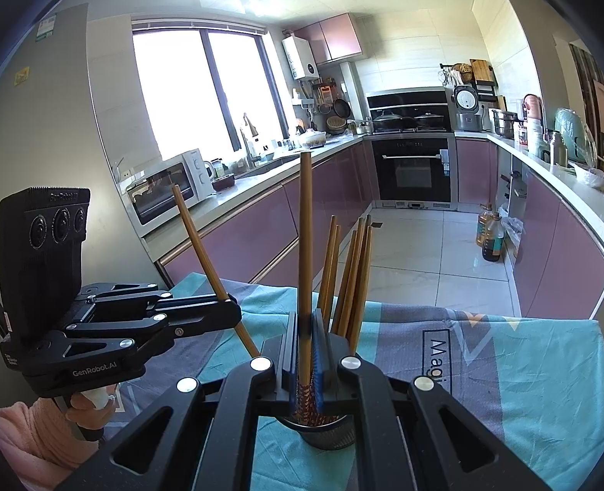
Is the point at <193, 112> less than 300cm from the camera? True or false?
true

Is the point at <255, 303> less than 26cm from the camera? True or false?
false

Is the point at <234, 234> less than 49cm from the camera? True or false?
false

